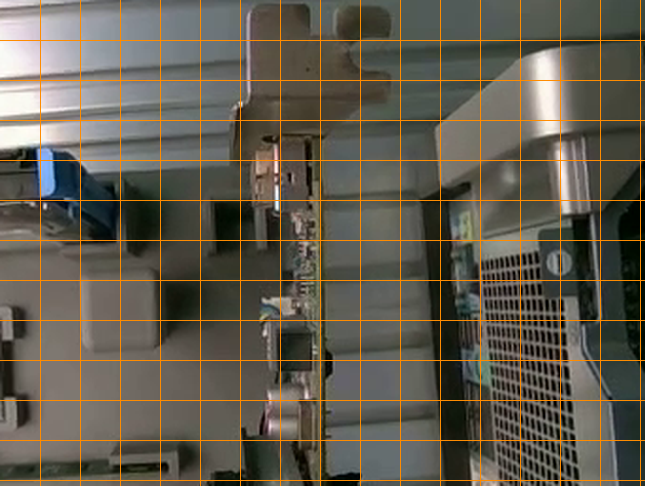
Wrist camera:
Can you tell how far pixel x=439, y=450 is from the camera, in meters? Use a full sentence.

The photo places pixel x=439, y=450 at a depth of 0.411 meters.

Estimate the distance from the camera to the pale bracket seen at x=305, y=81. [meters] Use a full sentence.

From the lens, the pale bracket seen at x=305, y=81 is about 0.135 meters away.

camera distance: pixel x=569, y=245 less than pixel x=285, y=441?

No

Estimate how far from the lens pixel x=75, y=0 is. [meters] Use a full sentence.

The range from the camera to pixel x=75, y=0 is 0.410 meters.

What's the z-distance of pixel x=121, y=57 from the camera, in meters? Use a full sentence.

From the lens, pixel x=121, y=57 is about 0.410 meters away.

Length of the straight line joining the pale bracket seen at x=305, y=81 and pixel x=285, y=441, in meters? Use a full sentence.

Measured point to point, the pale bracket seen at x=305, y=81 and pixel x=285, y=441 are 0.075 meters apart.

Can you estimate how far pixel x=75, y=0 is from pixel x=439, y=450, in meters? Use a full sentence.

Pixel x=439, y=450 and pixel x=75, y=0 are 0.322 meters apart.

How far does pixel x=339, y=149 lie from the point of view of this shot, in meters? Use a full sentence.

Pixel x=339, y=149 appears at a camera distance of 0.421 meters.

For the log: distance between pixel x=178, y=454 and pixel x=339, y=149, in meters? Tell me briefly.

Straight-line distance, pixel x=178, y=454 to pixel x=339, y=149: 0.187 meters.

